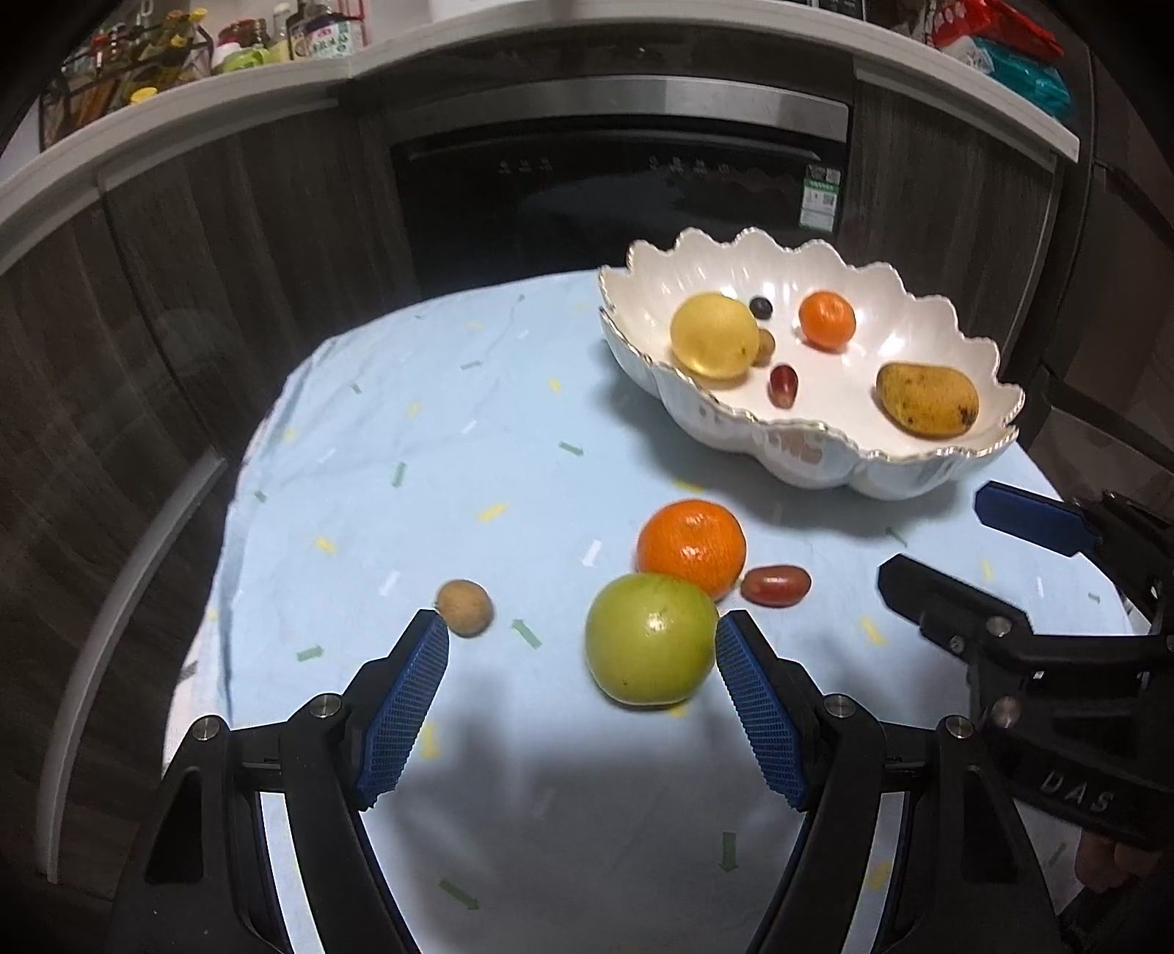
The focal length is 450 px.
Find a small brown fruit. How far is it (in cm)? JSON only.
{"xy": [464, 607], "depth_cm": 17.1}
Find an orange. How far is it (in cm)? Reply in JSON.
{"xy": [692, 547], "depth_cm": 16.9}
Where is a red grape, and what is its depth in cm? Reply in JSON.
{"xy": [776, 585], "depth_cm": 17.6}
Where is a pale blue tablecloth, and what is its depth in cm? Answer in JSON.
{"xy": [412, 456], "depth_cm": 25.2}
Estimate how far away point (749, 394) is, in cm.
26.7
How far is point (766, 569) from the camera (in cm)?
18.1
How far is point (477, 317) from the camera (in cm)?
36.8
